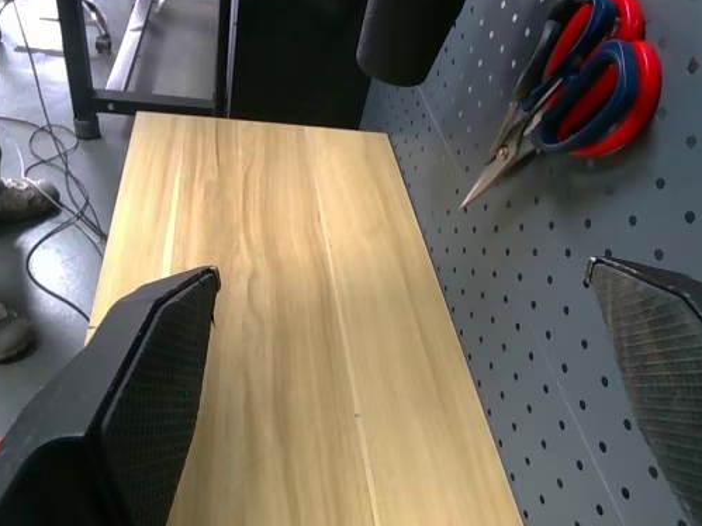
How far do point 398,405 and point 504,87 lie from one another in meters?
0.242

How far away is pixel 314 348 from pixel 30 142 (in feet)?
4.546

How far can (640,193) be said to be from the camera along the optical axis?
0.268 meters

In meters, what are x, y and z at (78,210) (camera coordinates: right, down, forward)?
(-0.664, -0.128, 1.334)

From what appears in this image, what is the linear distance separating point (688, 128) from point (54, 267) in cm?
125.4

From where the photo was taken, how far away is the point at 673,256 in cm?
24.9

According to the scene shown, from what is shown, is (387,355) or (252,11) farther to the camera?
(252,11)

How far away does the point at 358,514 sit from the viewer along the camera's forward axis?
1.146ft

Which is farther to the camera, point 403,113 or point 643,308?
point 403,113

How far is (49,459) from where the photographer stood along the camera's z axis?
0.060 m

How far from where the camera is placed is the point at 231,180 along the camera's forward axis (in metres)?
0.551

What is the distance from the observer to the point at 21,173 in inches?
54.17

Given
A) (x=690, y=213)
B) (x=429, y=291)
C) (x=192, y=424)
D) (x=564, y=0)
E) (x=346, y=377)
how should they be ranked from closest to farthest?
(x=192, y=424), (x=690, y=213), (x=564, y=0), (x=346, y=377), (x=429, y=291)

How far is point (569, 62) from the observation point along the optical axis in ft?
0.925

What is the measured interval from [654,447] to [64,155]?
1.617 m

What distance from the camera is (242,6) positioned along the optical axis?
0.785 meters

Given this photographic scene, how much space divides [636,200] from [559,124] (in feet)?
0.194

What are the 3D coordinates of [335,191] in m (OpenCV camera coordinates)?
(-0.016, -0.073, 0.571)

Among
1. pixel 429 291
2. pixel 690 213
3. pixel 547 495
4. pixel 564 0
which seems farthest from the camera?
pixel 429 291

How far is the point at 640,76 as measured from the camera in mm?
255

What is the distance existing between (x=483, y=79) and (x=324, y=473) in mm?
310

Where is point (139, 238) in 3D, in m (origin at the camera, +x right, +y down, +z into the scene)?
(-0.180, -0.021, 0.471)

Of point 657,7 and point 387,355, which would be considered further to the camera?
point 387,355
